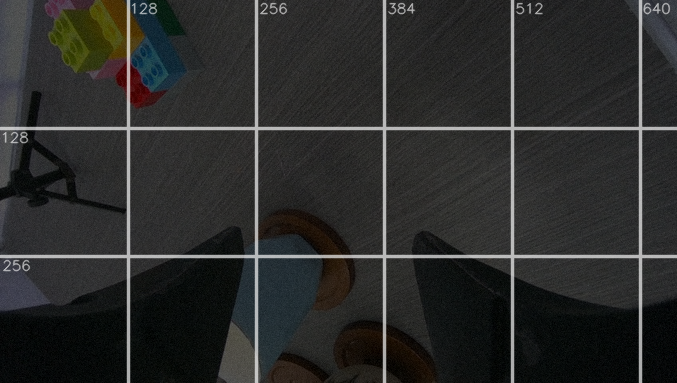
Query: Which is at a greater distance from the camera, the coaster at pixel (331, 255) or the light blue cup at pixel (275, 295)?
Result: The coaster
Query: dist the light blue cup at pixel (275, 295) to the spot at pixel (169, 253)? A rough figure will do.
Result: About 28 cm
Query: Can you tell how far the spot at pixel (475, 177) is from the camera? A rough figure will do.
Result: About 23 cm
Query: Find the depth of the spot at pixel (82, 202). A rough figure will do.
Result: About 46 cm
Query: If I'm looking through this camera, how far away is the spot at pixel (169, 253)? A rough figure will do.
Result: About 46 cm
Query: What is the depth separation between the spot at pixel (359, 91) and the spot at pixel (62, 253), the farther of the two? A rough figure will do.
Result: About 41 cm
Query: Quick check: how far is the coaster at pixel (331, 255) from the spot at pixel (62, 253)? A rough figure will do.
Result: About 63 cm
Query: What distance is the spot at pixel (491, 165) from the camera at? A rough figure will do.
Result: About 22 cm
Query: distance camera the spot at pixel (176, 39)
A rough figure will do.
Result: About 29 cm
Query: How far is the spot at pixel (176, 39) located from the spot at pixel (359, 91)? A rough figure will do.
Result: About 16 cm
